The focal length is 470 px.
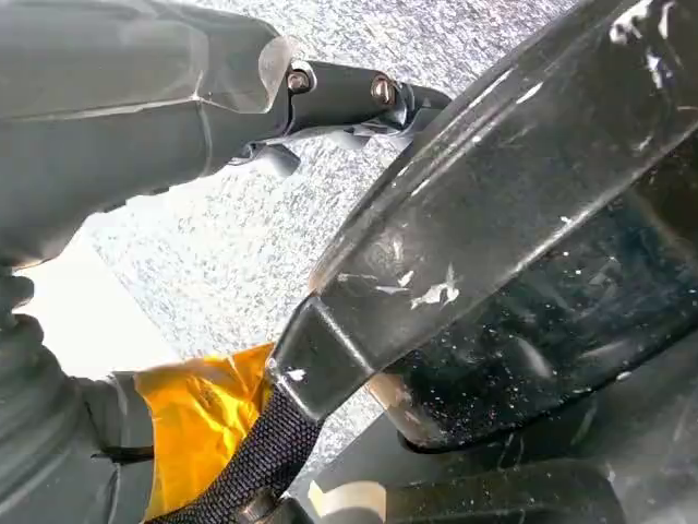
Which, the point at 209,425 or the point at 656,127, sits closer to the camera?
the point at 656,127

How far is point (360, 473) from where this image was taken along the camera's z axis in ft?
0.355

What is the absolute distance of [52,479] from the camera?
8.1cm

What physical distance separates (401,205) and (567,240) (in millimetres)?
22

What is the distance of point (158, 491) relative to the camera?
0.090 meters

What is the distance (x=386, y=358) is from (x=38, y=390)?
0.062 metres

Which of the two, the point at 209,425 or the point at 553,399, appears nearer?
the point at 553,399

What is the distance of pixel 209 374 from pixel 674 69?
9.8cm

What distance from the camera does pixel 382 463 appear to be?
0.337ft

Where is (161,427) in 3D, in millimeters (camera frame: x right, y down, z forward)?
(-37, 33, 93)

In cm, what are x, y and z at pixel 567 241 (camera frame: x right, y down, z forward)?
(2.8, -0.3, 6.0)

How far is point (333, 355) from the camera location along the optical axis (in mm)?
78

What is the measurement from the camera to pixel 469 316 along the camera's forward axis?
0.221ft

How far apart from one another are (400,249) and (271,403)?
0.163 ft

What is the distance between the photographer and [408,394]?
8.3 cm

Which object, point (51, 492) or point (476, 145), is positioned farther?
point (51, 492)

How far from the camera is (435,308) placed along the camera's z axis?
6.6 centimetres

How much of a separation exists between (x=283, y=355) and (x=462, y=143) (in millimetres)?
44

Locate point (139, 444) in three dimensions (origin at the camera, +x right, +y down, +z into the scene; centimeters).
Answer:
(-4.0, 3.5, 9.0)

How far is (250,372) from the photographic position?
10.9 centimetres
